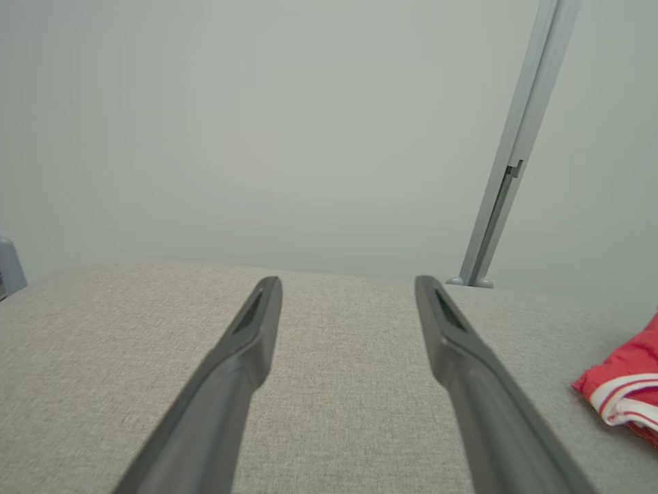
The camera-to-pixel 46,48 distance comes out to 51.2 cm.
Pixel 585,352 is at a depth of 31.0 cm.
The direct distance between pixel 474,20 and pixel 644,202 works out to 51.5 cm.
